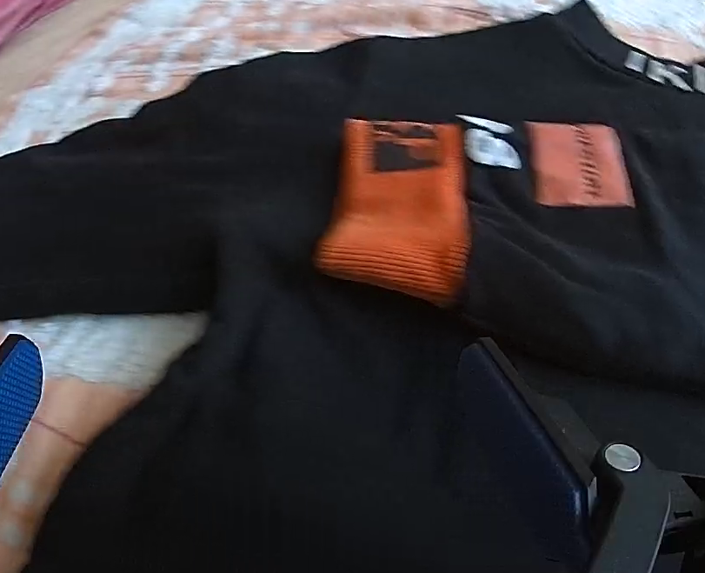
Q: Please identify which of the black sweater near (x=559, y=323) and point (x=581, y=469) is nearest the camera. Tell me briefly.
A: I'd say point (x=581, y=469).
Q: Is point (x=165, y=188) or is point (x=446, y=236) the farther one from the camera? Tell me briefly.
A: Point (x=165, y=188) lies farther out.
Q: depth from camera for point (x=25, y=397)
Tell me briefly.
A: It's 9.8 cm away.
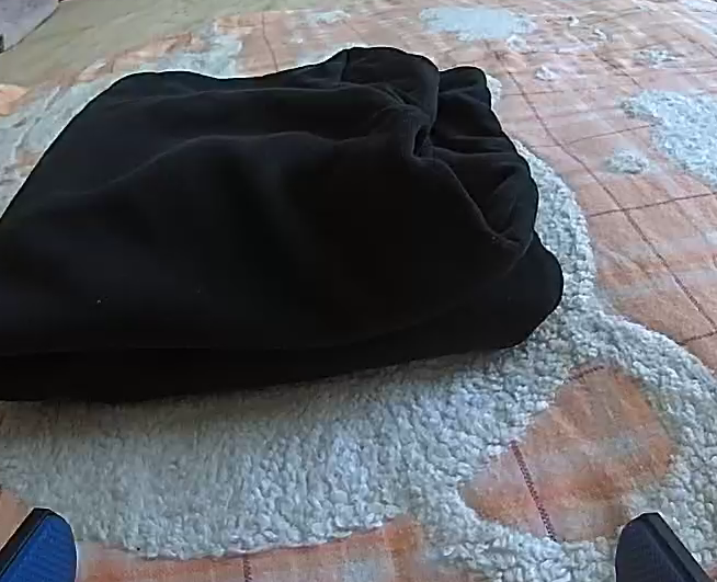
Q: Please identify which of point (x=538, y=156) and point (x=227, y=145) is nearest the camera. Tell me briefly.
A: I'd say point (x=227, y=145).
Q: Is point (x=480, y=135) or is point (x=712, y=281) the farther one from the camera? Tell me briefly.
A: Point (x=480, y=135) lies farther out.
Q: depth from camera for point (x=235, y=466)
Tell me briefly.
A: It's 19.2 cm away.
